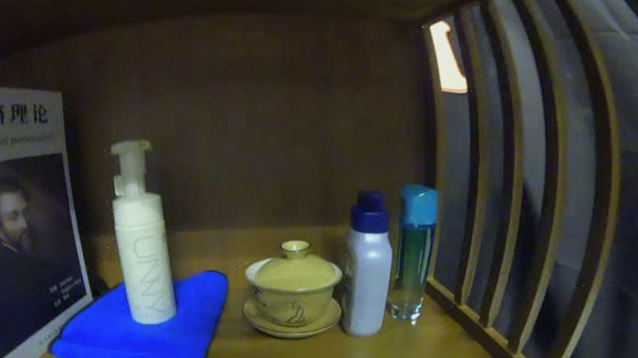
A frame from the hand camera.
**Compare the depth of the spot at pixel x=34, y=234 and the spot at pixel x=197, y=124. Which is farther?**
spot at pixel x=197, y=124

**Point to a dark blue cap.**
x=369, y=219

**Depth reading at the folded blue cloth? Report lengths in inches. A rough figure will do. Number only.**
9

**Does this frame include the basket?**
No.

